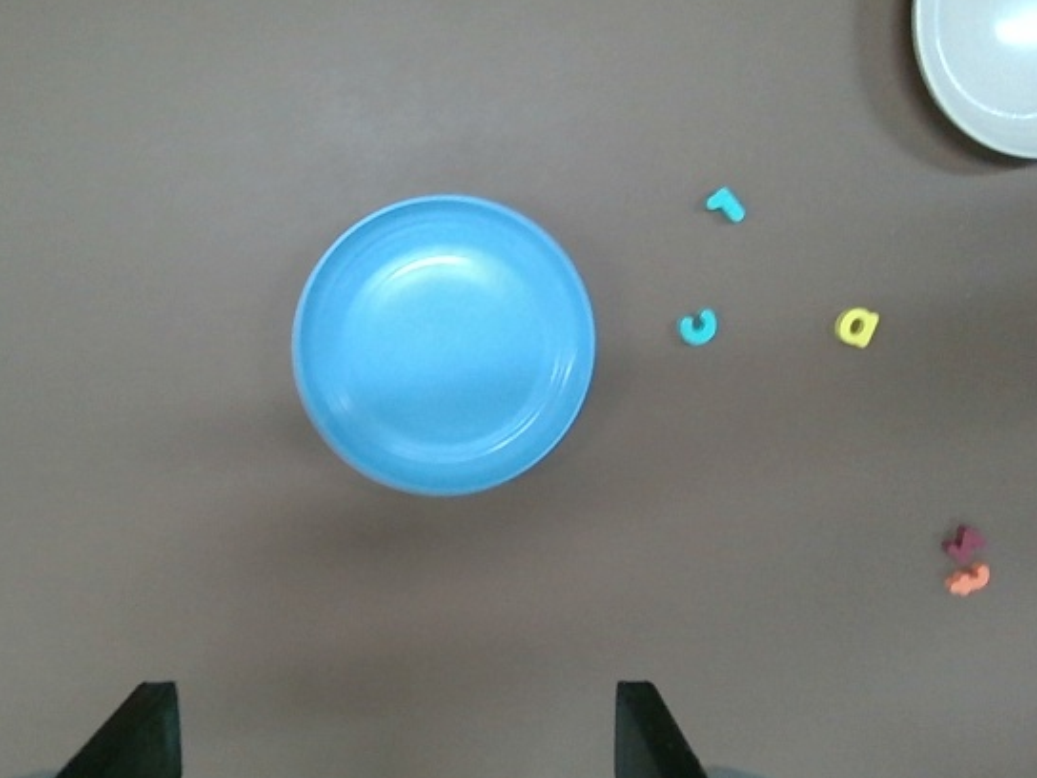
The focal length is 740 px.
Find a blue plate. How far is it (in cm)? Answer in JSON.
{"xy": [443, 338], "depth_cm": 50.0}
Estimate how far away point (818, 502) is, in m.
0.55
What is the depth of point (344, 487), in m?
0.53
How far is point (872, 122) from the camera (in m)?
0.49
